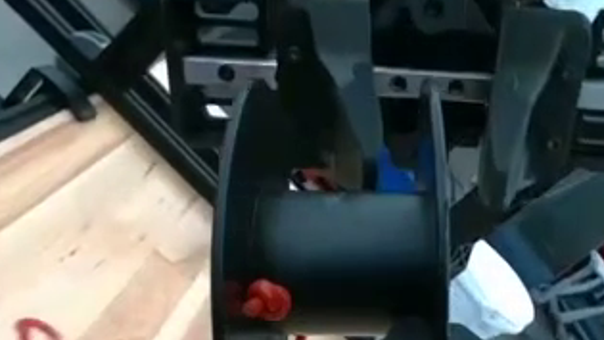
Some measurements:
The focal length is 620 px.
In terms of distance to the camera, between the point at (512, 264) and the point at (112, 54) the larger belongs to the point at (512, 264).
In terms of distance to the camera, between the point at (206, 48) and the point at (384, 256) the larger belongs to the point at (206, 48).
In terms of distance to the camera, between the point at (597, 193) and the point at (144, 289) the larger belongs to the point at (597, 193).
The z-distance from the camera to the point at (580, 29) is 18.7 cm.
The direct distance between the point at (597, 193) and the point at (144, 289) works out to 284.3 cm.
In the real scene, the point at (206, 48) and the point at (512, 264) are separated by 268.2 cm, point to point.
Measured in 3D, the distance from the point at (112, 54) to the point at (384, 256) is 57.0 cm.
